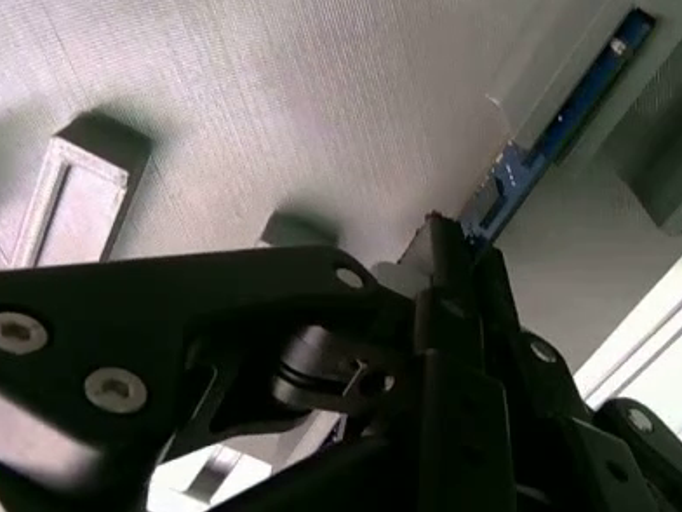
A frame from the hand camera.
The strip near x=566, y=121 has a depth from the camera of 4.9in.
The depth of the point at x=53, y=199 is 6.2in.
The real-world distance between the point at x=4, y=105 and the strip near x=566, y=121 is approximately 4.7in.
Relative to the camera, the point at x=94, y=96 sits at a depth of 6.2in.
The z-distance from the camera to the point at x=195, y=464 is 8.6in.
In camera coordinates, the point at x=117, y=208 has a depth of 6.2in.
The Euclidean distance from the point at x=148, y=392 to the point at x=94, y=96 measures 3.9in.
